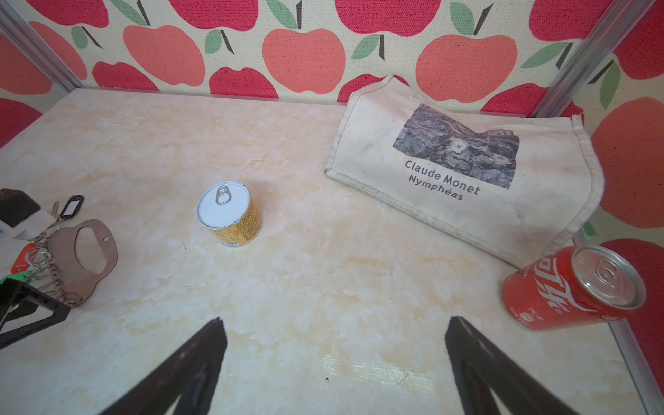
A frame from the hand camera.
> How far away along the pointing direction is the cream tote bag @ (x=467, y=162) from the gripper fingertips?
252mm
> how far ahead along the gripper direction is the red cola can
93mm
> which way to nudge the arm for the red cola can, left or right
right
